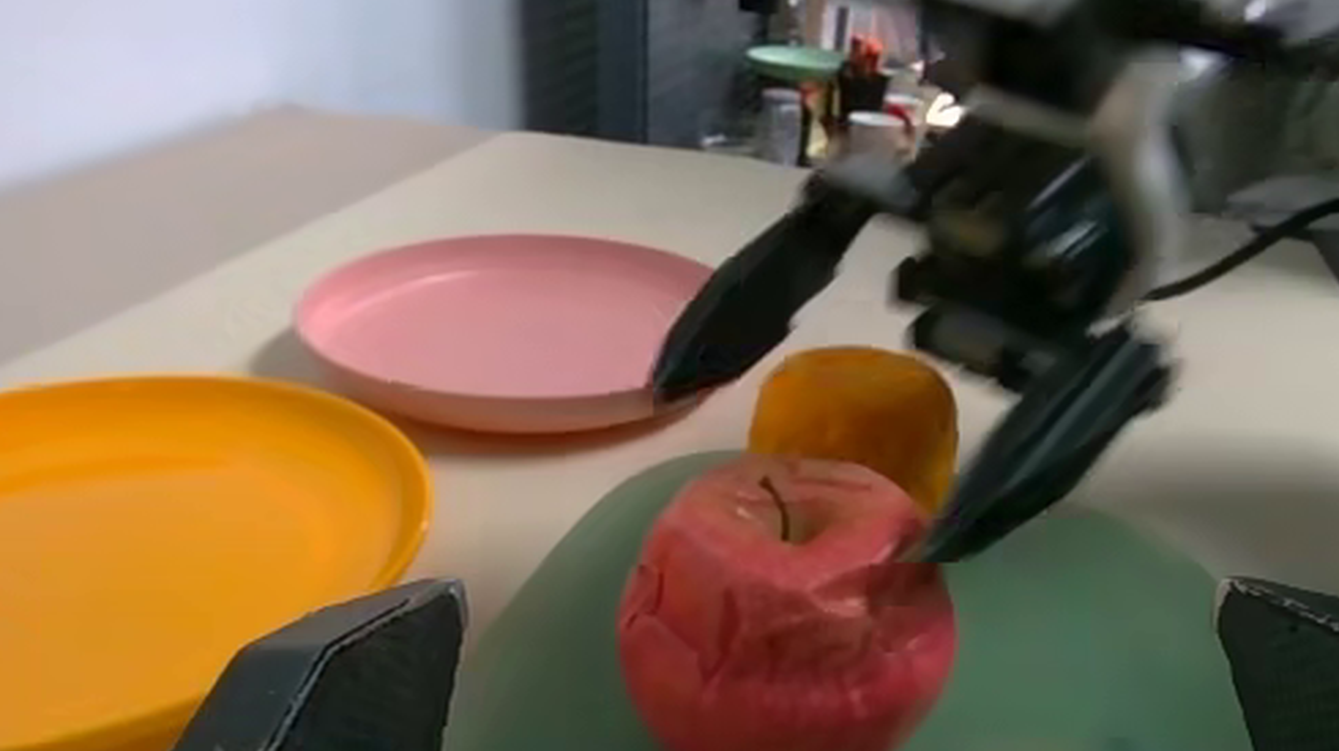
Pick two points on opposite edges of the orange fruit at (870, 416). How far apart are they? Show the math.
True size ~ 6.0 cm
Endpoints: (766, 379), (954, 447)
Apparent size = sqrt((954 - 766)**2 + (447 - 379)**2) = 200 px
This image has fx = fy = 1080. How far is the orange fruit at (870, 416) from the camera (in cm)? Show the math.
Depth = focal length * true size / apparent size = 1080 * 6.0 / 200 = 32.4 cm
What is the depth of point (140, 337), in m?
0.465
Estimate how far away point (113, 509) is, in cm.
33.9
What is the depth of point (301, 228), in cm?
60.8
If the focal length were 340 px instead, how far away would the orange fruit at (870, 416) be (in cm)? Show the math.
Depth = focal length * true size / apparent size = 340 * 6.0 / 200 = 10.2 cm
